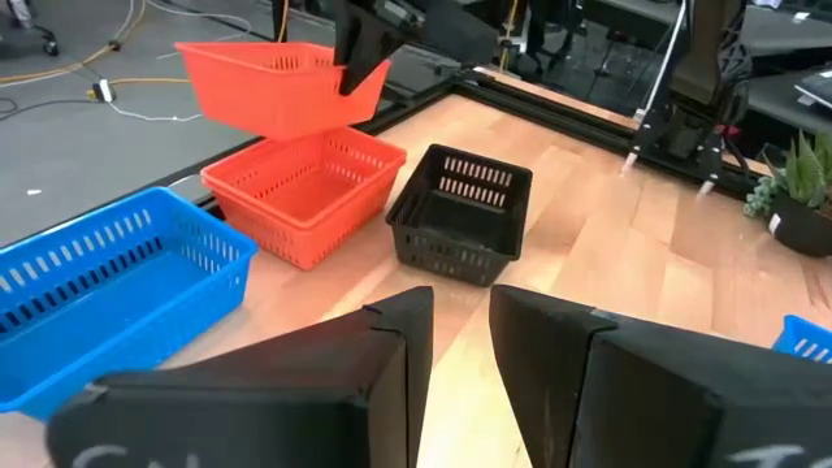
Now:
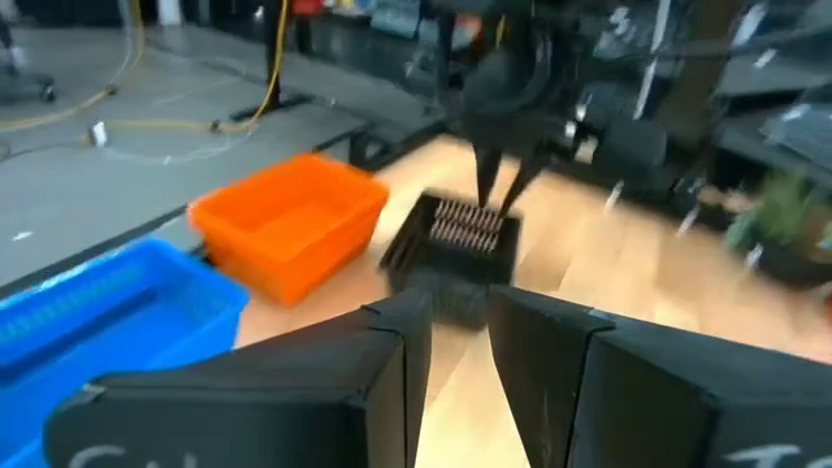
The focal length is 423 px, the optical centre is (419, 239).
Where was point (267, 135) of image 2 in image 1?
hidden
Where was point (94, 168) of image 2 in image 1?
[99, 125]
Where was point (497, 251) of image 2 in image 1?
[506, 206]
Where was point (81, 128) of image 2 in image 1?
[86, 83]
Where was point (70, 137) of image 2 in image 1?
[75, 93]
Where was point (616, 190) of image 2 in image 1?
[634, 153]
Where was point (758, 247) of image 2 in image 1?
[781, 213]
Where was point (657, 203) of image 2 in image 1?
[676, 166]
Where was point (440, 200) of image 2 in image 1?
[446, 156]
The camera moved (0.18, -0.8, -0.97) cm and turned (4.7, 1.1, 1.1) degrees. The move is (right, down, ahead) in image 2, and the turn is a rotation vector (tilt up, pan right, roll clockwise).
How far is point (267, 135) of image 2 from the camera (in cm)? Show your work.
Same point in image 1: hidden, so can't triangulate
Estimated depth ~ 236.2 cm
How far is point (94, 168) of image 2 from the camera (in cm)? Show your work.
Same point in image 1: (99, 125)
Lens distortion: small
Corrected for the turn = (99, 125) rotated by (-4.7, -1.1, -1.1) degrees = (90, 166)
Parallax in x = 90 - 94 = -4 px, too small to triangulate
Estimated depth ~ 185.7 cm
